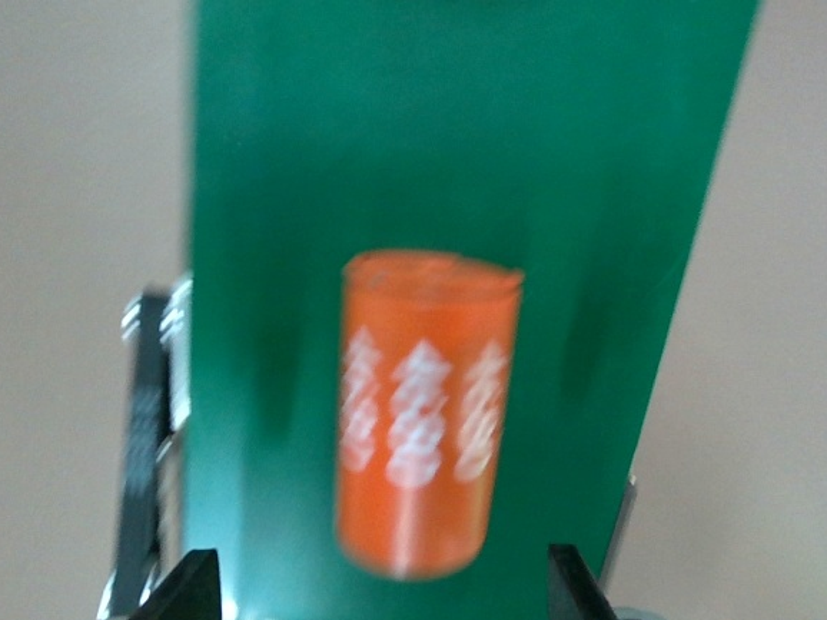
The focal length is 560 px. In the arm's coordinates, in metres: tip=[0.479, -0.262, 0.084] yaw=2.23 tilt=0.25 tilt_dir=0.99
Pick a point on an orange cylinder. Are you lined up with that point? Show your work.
Orange cylinder: at (428, 321)
Spot straight below the gripper: (387, 559)
Offset right in the picture ≈ 0.013 m
Offset up in the picture ≈ 0.074 m
Picture right, in the arm's axes = (cos(yaw), sin(yaw)) = (cos(2.23), sin(2.23)) = (-0.612, 0.790)
Picture up, in the arm's axes = (-sin(yaw), cos(yaw)) = (-0.790, -0.612)
Move = offset right × picture right + offset up × picture up = 0.013 × (-0.612, 0.790) + 0.074 × (-0.790, -0.612) = (-0.066, -0.035) m
New position = tip + move = (0.479, -0.262) + (-0.066, -0.035) = (0.413, -0.297) m
Distance to move = √((-0.066)² + (-0.035)²) = 0.075 m
Lined up (within 0.02 m)? 0.075 ≥ 0.02, so no
